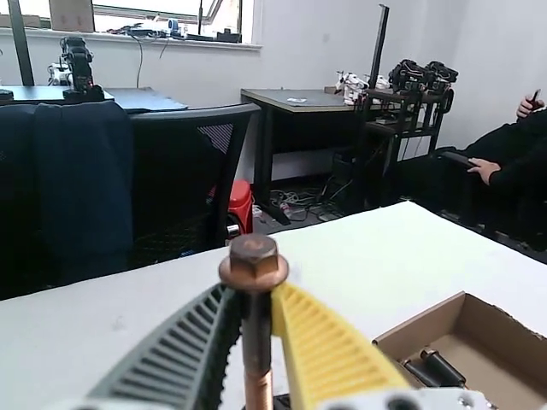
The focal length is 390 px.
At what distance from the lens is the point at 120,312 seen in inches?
21.36

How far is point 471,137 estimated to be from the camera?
9.640ft

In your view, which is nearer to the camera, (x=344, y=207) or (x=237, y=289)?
(x=237, y=289)

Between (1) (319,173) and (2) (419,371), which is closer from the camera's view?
(2) (419,371)

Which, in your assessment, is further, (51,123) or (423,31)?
(423,31)

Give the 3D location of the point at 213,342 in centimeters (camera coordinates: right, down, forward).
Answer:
(-1.5, 3.3, 9.6)

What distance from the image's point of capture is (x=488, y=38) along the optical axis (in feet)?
8.876

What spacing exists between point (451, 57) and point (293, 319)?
3.342m

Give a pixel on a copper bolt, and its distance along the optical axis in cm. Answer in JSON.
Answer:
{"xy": [254, 317], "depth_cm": 12.5}

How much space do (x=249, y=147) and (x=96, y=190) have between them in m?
2.195

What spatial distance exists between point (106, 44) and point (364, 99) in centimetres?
160.9

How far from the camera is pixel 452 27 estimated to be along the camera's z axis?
2.897 m

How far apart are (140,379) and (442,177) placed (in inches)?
85.57

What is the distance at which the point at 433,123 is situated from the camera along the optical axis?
2.521 meters

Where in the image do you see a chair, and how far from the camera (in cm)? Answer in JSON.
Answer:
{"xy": [171, 179], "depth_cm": 78.5}

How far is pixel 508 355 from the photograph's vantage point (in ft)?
1.597

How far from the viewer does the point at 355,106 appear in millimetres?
2480

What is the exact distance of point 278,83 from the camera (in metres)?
2.872

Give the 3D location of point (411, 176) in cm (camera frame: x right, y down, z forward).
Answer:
(78.5, -17.6, 221.9)
